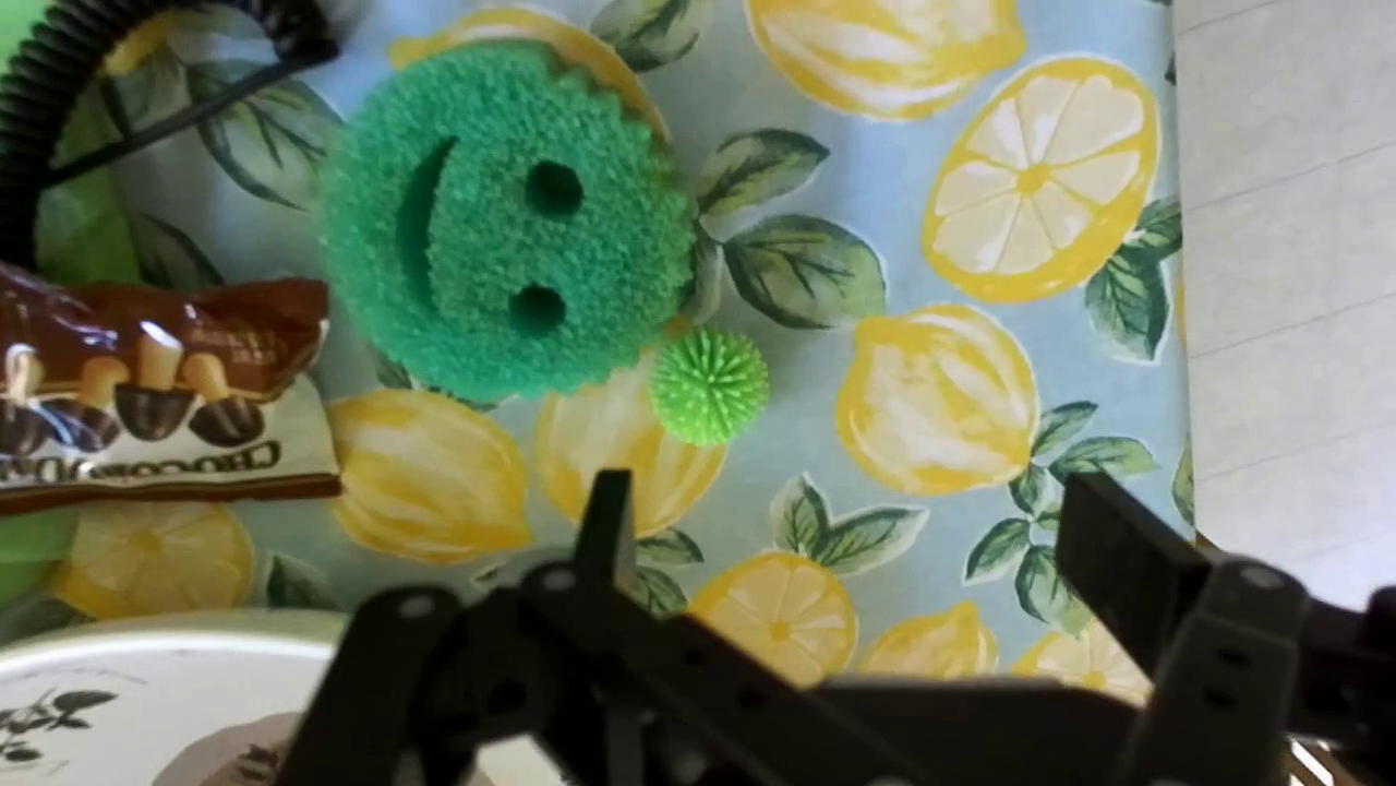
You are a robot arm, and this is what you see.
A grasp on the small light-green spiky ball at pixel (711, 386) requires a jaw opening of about 3.7 cm.
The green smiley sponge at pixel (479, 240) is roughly 9.6 cm across.
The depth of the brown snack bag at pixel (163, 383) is 23.5 cm.
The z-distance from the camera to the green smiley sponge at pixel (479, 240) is 21.3 cm.
